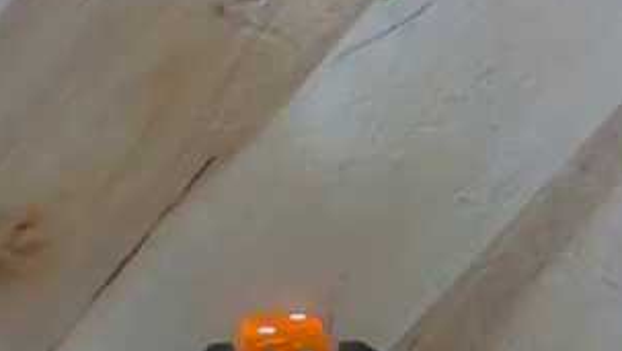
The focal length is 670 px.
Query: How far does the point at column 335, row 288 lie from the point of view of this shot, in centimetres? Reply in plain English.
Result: The range from the camera to the point at column 335, row 288 is 12.2 centimetres.
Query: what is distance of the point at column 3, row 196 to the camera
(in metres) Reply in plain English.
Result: The camera sees the point at column 3, row 196 at a depth of 0.109 metres.
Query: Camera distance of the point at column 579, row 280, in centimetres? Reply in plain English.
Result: In this image, the depth of the point at column 579, row 280 is roughly 13.0 centimetres.
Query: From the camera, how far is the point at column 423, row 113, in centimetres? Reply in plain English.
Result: The depth of the point at column 423, row 113 is 12.1 centimetres.
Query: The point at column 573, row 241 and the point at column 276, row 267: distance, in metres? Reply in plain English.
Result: The direct distance between the point at column 573, row 241 and the point at column 276, row 267 works out to 0.056 metres.
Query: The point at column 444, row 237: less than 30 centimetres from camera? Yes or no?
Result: Yes
